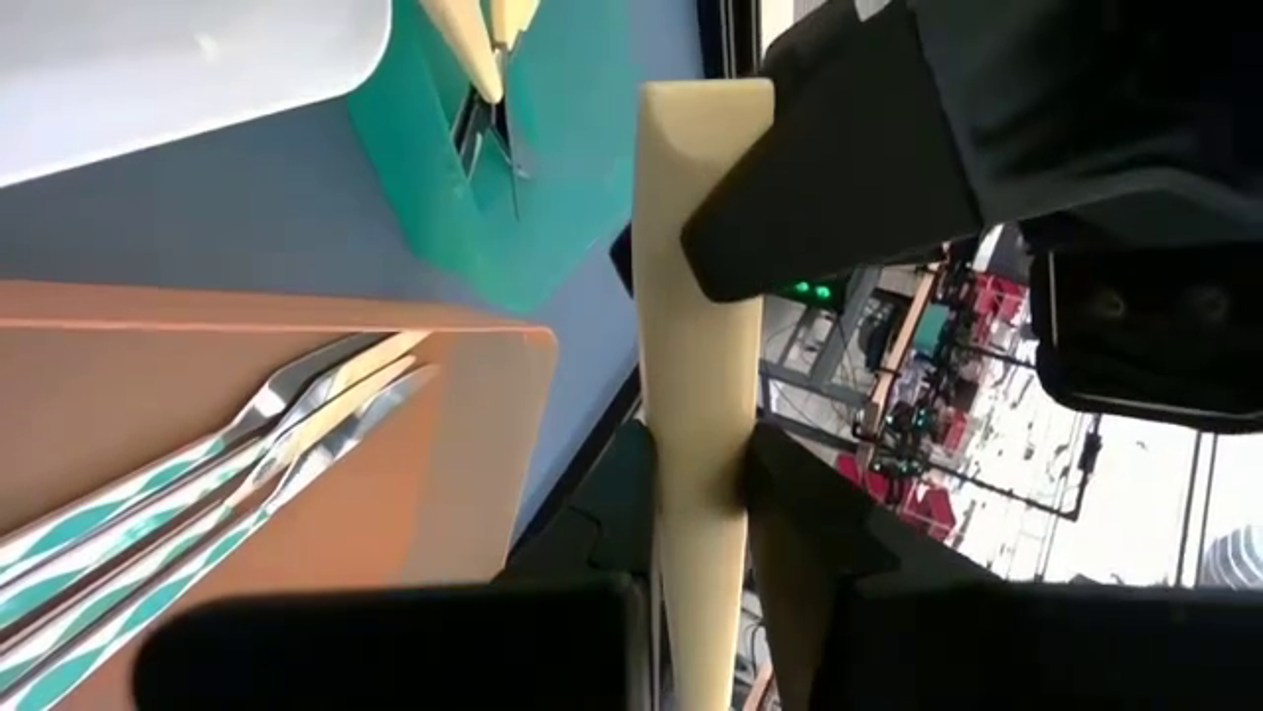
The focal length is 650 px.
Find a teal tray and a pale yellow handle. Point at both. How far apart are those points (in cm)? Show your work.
Teal tray: at (510, 255), depth ≈ 35.9 cm
Pale yellow handle: at (703, 117), depth ≈ 8.1 cm
Gap across the image ≈ 7.9 cm
Depth gap = 35.9 − 8.1 = 27.8 cm
Distance = √(gap across the image² + depth gap²) = √(7.9² + 27.8²) = 28.9 cm
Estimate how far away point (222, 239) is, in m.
0.24
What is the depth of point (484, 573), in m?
0.36
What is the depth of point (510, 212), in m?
0.35
